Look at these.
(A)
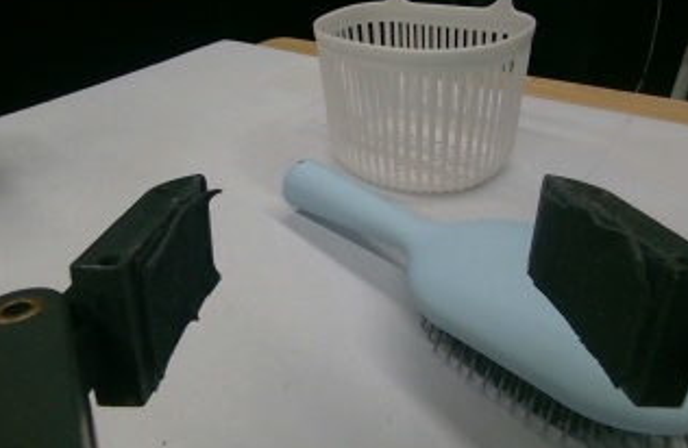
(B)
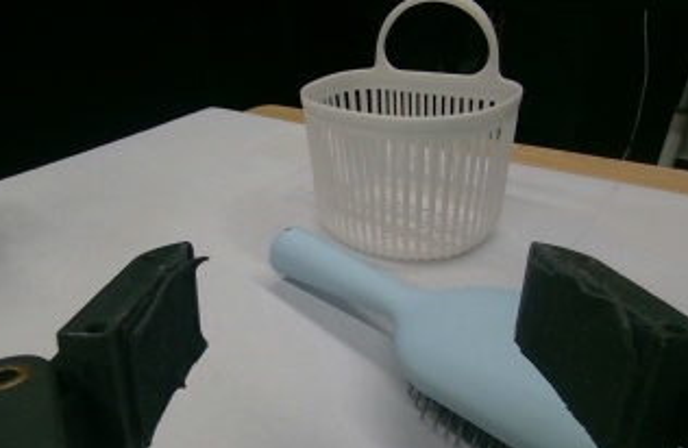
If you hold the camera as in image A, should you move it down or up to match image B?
Up.

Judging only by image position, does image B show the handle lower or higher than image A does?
Lower.

